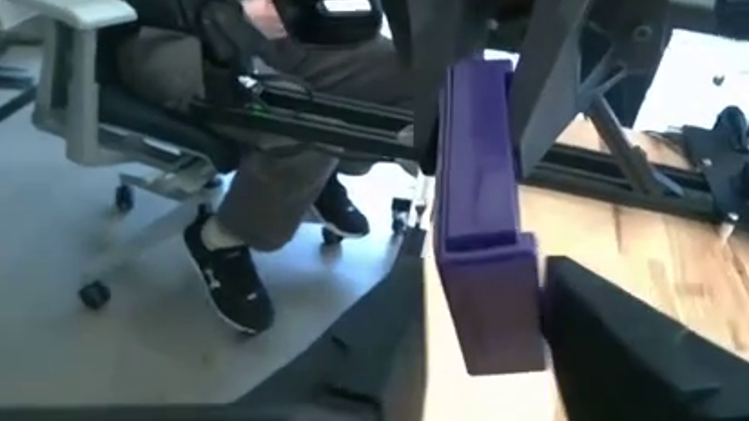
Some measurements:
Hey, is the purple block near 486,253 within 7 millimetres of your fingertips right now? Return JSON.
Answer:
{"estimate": false}
